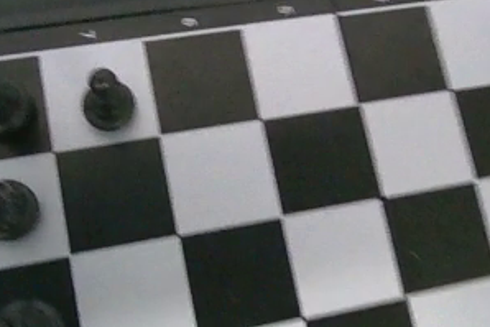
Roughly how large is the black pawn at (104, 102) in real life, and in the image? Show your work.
Real size ~ 1.5 cm
Endpoints: (87, 120), (123, 84)
Apparent size = sqrt((123 - 87)**2 + (120 - 84)**2) = 51 px
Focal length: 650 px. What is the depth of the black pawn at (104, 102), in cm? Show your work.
Depth = focal length * real size / apparent size = 650 * 1.5 / 51 = 19.1 cm
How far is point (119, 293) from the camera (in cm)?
18.6
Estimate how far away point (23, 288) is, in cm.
18.2
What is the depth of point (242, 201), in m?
0.197
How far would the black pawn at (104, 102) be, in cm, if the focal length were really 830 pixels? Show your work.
Depth = focal length * real size / apparent size = 830 * 1.5 / 51 = 24.4 cm
